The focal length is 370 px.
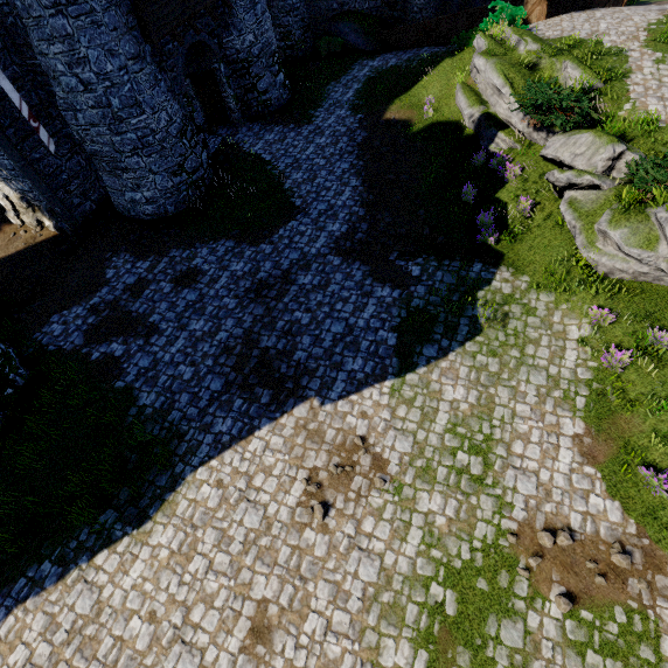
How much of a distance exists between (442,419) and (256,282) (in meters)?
7.72

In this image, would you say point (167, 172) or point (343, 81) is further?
point (343, 81)

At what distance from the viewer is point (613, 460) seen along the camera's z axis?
850 cm

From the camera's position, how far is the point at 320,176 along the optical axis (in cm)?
1607

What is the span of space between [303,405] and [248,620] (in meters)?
4.65

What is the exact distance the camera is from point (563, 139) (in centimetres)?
1203

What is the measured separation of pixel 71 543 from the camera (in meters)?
8.81

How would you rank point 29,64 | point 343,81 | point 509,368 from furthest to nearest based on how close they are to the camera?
point 343,81, point 29,64, point 509,368

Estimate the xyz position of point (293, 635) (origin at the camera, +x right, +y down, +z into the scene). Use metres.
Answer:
(-0.80, 5.90, 7.35)

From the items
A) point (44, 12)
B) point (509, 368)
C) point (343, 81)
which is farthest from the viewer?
point (343, 81)

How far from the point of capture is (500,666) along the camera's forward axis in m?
6.84

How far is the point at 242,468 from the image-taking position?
30.4 ft

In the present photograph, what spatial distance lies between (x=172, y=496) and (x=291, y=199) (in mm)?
11776

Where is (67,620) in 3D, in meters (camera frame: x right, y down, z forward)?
(-5.71, 6.12, 7.94)

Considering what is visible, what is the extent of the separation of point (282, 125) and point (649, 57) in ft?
50.1

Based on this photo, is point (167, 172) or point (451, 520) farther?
point (167, 172)

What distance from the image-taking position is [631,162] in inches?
433

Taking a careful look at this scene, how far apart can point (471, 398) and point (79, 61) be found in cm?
1564

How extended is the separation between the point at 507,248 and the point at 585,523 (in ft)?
27.6

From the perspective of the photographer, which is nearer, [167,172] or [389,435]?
[389,435]

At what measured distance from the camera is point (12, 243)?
1647 centimetres

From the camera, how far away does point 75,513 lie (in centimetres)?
930

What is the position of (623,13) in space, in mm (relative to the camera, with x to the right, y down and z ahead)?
(13934, -15487, 18135)
